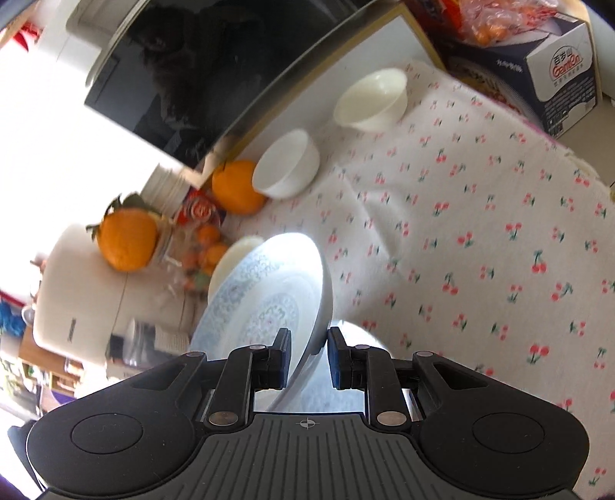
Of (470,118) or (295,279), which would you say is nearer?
(295,279)

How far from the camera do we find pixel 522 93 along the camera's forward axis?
1.256 ft

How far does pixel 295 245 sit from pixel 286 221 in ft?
0.741

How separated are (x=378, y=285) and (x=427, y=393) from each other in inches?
8.00

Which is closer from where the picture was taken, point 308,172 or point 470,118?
point 470,118

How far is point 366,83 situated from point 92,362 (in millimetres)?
672

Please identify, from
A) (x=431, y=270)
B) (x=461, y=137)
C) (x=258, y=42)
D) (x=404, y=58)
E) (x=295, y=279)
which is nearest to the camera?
(x=295, y=279)

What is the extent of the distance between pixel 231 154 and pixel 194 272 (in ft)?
0.751

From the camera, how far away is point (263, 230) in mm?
449

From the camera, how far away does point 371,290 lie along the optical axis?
0.272 m

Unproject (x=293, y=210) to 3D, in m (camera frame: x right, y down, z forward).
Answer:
(-0.023, -0.081, 0.417)

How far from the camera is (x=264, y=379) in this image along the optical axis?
0.092 metres

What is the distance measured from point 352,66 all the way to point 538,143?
34.7cm

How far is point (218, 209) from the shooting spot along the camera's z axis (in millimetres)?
524

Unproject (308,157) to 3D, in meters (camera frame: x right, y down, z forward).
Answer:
(-0.001, -0.149, 0.375)

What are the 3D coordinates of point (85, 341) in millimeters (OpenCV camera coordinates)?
(-387, 132, 373)

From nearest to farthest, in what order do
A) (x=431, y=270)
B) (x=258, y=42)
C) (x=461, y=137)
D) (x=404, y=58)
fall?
(x=431, y=270) < (x=461, y=137) < (x=258, y=42) < (x=404, y=58)

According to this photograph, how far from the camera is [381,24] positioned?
35.0 centimetres

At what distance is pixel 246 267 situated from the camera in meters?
0.214

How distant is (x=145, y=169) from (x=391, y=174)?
1.547 feet

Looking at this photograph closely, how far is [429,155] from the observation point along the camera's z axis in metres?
0.283

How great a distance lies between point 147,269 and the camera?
416 millimetres

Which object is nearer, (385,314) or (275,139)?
(385,314)
